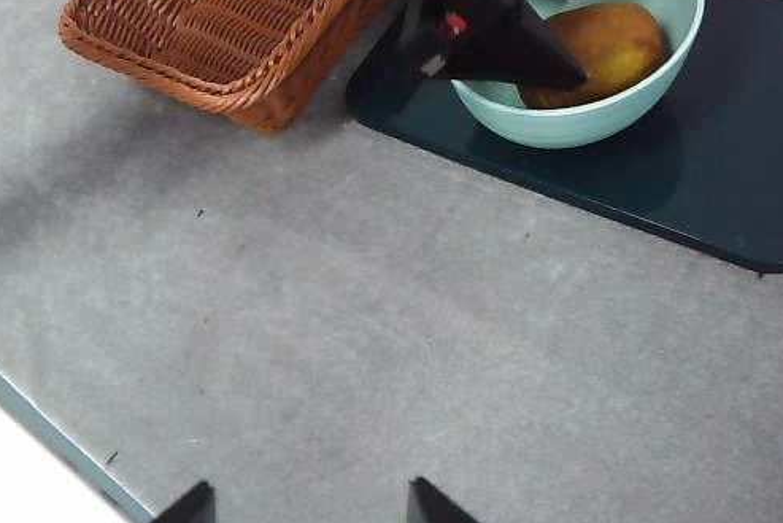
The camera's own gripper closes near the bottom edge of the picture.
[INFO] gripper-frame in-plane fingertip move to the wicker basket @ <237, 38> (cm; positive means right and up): [-4.8, 8.1]
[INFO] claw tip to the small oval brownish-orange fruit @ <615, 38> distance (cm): 30.7
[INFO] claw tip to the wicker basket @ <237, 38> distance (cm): 43.8
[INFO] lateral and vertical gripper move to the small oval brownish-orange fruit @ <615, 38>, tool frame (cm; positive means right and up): [14.4, 7.8]
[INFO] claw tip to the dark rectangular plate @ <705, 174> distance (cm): 30.8
